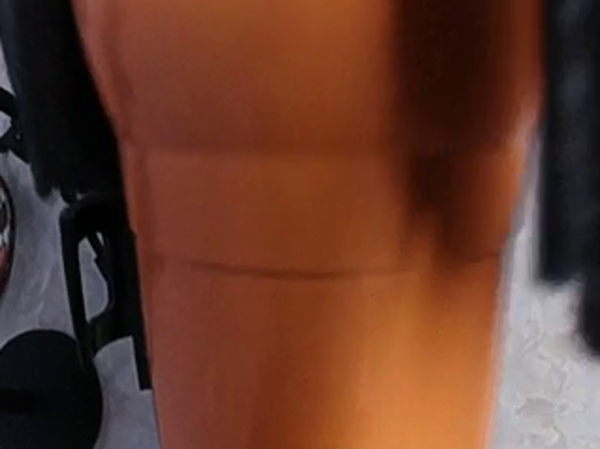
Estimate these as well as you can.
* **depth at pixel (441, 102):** 4.8 centimeters
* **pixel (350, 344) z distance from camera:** 5.2 centimeters
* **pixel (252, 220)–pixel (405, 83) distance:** 1.5 centimeters
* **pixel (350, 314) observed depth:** 5.1 centimeters
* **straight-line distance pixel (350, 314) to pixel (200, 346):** 1.3 centimeters
